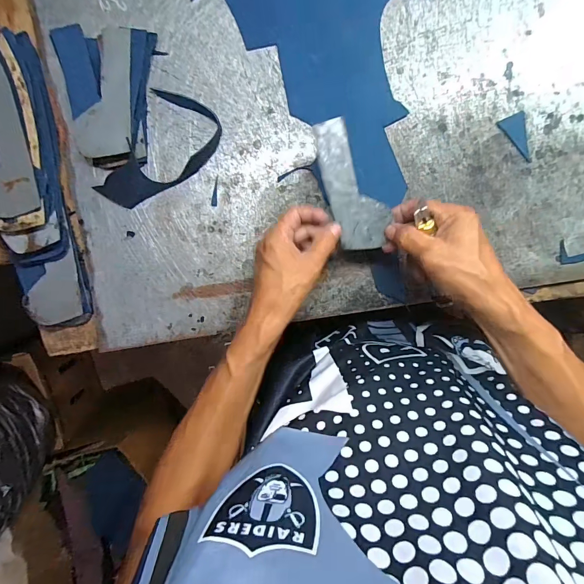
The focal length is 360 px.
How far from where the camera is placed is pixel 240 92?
1.336 ft

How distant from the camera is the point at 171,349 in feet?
4.889

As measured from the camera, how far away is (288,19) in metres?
0.394

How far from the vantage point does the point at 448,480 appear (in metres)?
0.226

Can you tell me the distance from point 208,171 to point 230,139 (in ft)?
0.148

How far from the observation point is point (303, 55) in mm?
400

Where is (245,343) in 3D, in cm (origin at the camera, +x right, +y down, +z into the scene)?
(-4.3, 4.8, 33.1)

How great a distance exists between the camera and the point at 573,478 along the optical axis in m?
0.226

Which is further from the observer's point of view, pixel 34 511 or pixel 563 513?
pixel 34 511

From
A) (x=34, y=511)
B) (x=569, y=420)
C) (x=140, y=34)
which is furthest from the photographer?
(x=34, y=511)

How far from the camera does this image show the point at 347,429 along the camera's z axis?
28.1cm

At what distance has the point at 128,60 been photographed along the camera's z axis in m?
0.393

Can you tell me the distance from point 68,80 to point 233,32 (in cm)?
19.1

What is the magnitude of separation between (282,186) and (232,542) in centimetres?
34.7

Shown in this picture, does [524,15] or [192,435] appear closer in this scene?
[192,435]

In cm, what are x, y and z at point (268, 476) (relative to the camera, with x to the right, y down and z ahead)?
(-1.6, 12.7, 24.6)

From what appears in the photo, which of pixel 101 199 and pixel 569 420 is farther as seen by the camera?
pixel 101 199

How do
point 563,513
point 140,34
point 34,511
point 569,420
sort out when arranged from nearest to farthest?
1. point 563,513
2. point 569,420
3. point 140,34
4. point 34,511

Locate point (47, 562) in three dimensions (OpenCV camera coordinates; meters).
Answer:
(-0.892, 0.986, 1.296)

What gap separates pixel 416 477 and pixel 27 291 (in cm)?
44.7

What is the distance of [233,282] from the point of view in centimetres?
43.2

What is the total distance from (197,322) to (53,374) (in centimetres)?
108.6

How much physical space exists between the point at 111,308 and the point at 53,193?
0.142 m
